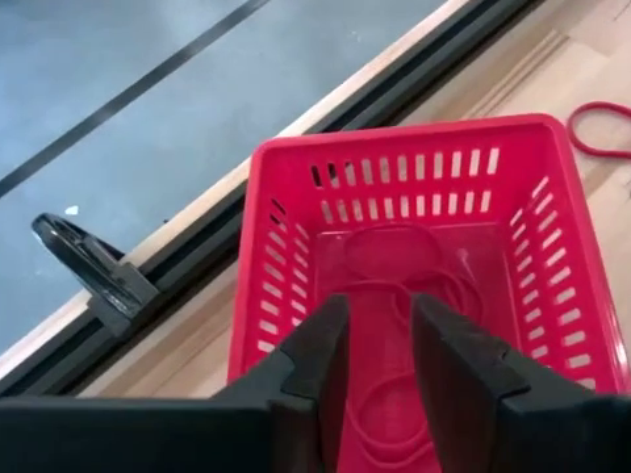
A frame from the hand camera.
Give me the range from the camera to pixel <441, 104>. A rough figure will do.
about 225 mm

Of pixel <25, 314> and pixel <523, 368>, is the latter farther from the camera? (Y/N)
N

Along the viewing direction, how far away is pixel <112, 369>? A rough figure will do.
about 201 mm

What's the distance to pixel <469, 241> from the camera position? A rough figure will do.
about 187 mm

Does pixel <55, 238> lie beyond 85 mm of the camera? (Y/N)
Y

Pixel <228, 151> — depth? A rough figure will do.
about 1392 mm

